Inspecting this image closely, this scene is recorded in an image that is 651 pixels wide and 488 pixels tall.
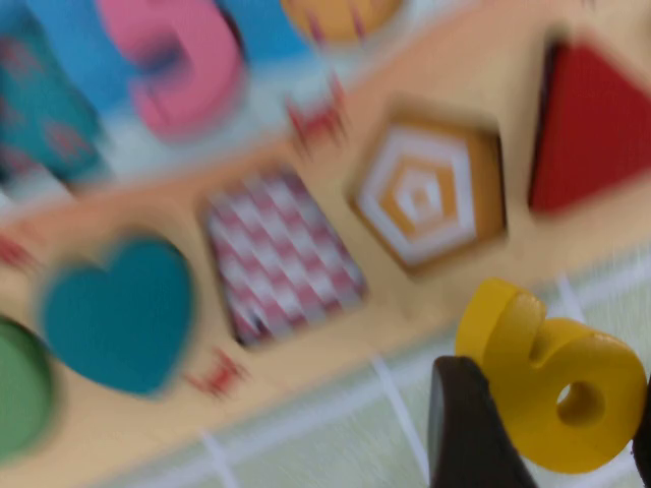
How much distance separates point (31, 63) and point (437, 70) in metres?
0.094

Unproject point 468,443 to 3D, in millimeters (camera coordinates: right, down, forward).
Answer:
(19, 26, 84)

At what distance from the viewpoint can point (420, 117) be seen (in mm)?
138

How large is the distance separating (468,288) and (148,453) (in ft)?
0.290

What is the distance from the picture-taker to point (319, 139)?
140 mm

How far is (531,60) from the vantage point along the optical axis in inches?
5.27

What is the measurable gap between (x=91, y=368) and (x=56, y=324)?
0.52 inches

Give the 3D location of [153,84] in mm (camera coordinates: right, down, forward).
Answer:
(-38, -36, 137)

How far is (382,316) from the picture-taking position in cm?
14.3

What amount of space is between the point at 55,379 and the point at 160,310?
0.114 feet

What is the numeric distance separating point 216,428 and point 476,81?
0.103 meters

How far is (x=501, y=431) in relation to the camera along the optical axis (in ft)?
0.285

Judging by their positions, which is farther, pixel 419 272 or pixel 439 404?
pixel 419 272

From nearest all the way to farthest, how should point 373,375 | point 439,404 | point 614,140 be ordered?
point 439,404, point 614,140, point 373,375

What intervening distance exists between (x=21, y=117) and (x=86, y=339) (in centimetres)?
5.4

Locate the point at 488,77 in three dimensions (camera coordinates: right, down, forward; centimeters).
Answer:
(3.5, -3.7, 13.5)

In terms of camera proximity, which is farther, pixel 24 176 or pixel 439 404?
pixel 24 176

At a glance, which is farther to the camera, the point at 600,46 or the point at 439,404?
the point at 600,46

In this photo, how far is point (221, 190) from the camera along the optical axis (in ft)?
0.469

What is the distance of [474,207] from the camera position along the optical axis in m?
0.141

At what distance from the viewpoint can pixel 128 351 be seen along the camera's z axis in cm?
14.5

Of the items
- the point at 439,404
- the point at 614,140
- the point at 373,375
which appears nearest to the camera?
the point at 439,404

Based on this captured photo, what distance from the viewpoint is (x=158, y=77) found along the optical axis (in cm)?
13.7
